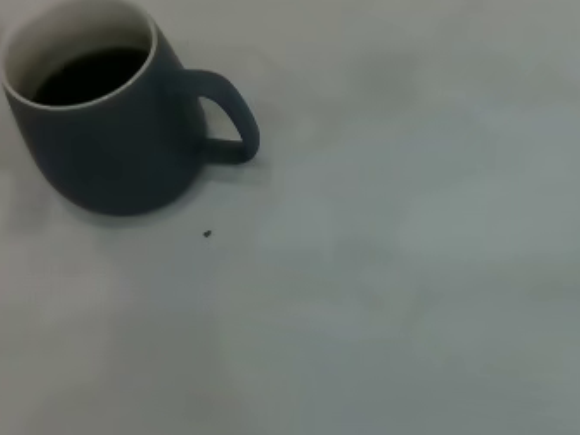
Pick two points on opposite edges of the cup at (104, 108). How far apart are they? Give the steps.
Real size ~ 9.2 cm
Opposite edges: (30, 149), (181, 67)
Size in the image = sqrt((181 - 30)**2 + (149 - 67)**2) = 172 px
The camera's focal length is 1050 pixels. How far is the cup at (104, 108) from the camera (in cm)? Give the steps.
Distance from the camera = focal length * real size / size in the image = 1050 * 9.2 / 172 = 56.2 cm
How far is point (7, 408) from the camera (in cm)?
54.8
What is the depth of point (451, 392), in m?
0.541
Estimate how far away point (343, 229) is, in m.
0.595
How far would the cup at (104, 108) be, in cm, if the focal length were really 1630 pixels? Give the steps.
Distance from the camera = focal length * real size / size in the image = 1630 * 9.2 / 172 = 87.2 cm
